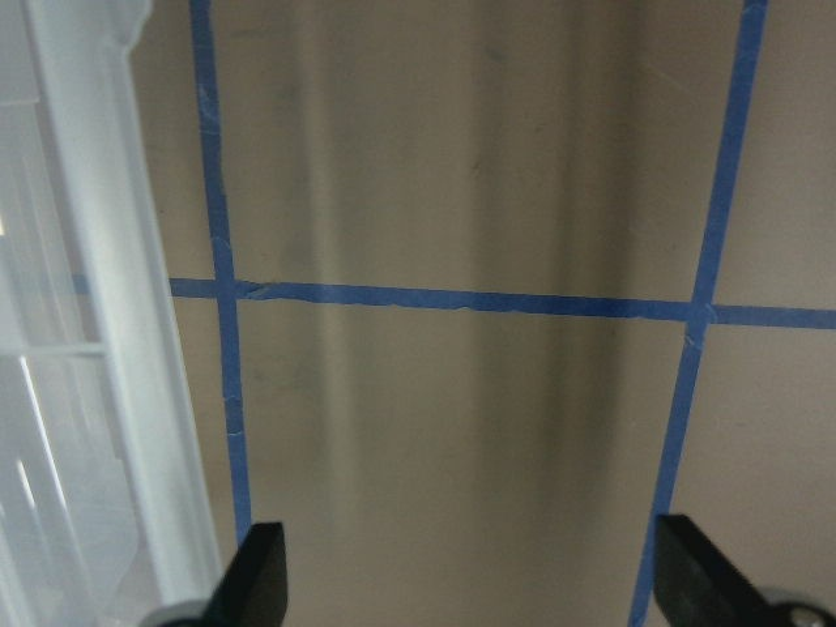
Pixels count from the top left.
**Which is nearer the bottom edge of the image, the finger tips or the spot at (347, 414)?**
The finger tips.

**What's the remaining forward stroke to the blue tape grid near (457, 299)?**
15.0 centimeters.

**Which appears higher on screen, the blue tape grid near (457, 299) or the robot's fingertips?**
The blue tape grid near (457, 299).

